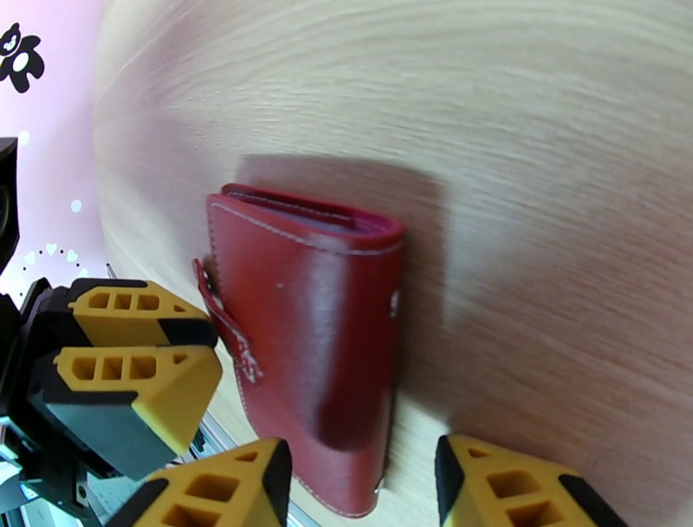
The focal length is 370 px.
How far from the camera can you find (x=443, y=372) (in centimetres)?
8.6

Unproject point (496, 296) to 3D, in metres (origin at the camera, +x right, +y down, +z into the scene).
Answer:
(0.028, 0.005, 0.070)

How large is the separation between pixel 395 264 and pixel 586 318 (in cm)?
4.0

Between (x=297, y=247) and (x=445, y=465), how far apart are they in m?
0.06

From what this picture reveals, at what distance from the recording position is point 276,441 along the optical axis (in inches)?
3.29

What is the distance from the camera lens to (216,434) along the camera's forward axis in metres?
0.28

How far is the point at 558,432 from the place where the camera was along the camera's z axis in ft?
0.22

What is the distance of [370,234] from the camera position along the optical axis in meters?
0.07

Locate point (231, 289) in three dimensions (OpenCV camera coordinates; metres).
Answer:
(-0.040, 0.006, 0.110)

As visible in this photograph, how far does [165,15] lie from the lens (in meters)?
0.14

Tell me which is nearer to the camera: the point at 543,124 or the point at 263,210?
the point at 543,124

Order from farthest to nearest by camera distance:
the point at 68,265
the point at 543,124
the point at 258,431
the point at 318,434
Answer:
the point at 68,265 > the point at 258,431 > the point at 318,434 > the point at 543,124

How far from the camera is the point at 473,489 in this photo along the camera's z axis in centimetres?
6.2

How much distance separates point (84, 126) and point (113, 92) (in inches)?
10.51

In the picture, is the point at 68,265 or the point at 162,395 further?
the point at 68,265

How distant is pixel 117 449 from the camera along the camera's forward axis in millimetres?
96

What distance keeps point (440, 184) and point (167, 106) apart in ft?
0.53
